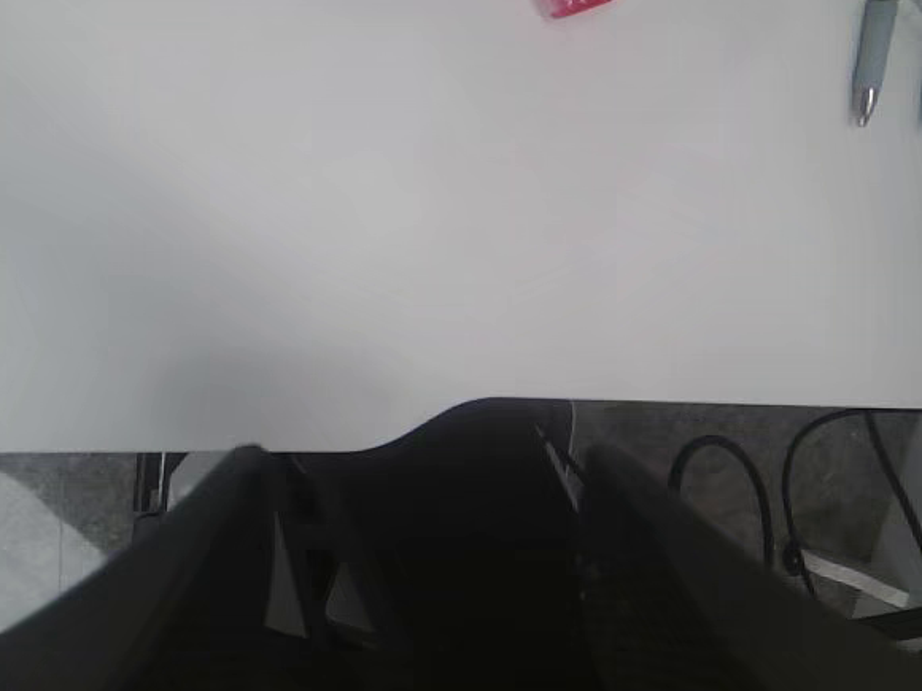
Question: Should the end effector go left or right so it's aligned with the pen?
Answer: Right, that's it.

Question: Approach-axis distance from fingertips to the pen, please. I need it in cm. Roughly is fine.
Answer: Still 27 cm.

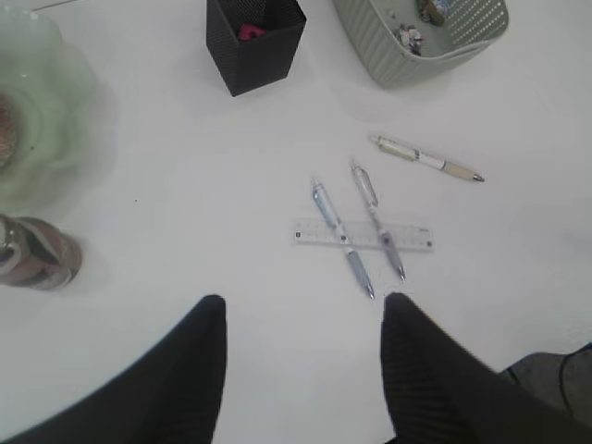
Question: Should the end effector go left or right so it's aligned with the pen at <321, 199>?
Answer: Right, that's it.

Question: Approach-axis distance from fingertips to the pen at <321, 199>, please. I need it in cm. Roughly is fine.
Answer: Still 37 cm.

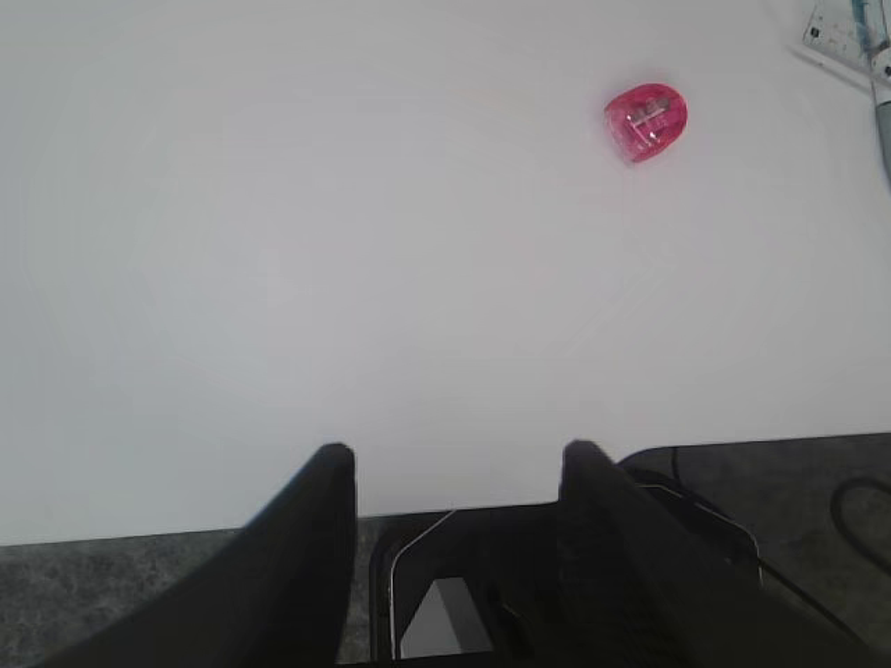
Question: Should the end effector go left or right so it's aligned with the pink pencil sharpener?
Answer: Right, that's it.

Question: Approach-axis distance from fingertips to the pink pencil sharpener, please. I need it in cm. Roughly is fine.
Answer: Still 28 cm.

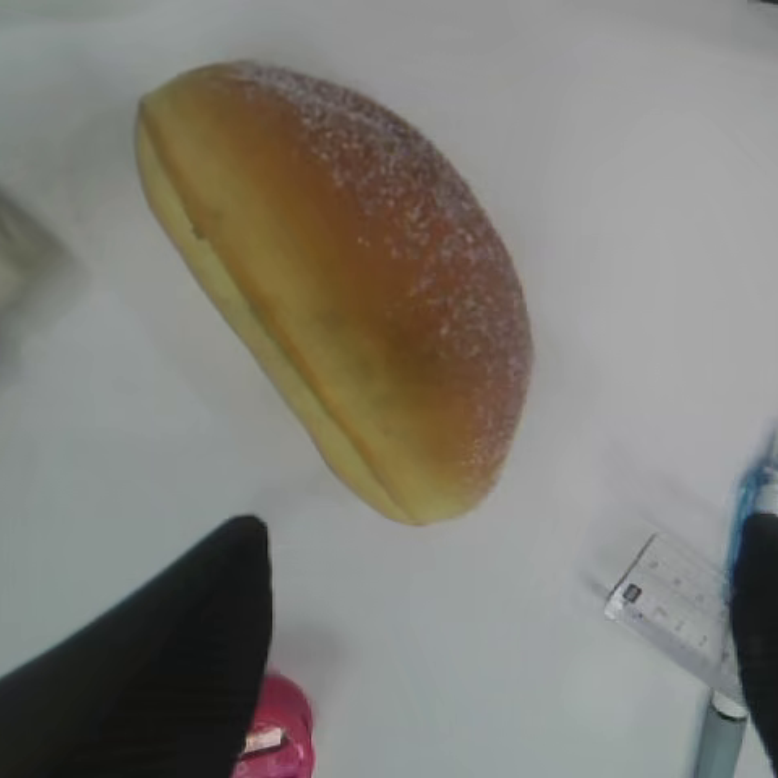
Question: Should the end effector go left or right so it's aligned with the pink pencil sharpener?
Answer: Left, that's it.

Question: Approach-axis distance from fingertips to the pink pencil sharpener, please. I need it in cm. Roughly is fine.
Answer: Still 6 cm.

